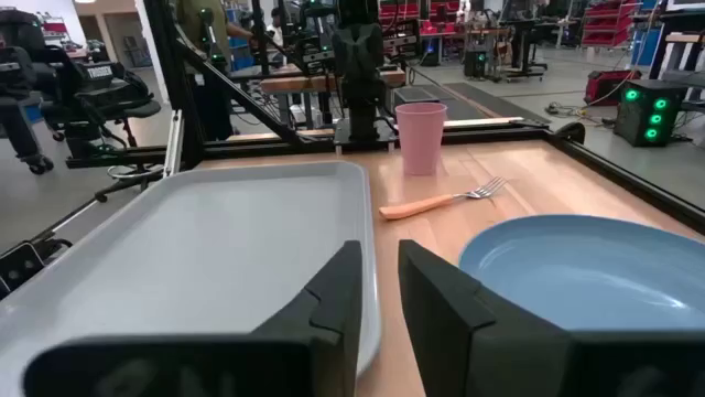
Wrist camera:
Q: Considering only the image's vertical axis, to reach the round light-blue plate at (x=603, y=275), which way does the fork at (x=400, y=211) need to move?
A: down
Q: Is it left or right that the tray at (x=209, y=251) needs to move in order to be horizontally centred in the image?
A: right
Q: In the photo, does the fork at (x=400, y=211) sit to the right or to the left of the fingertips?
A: right
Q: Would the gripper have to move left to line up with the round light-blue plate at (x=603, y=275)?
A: No.
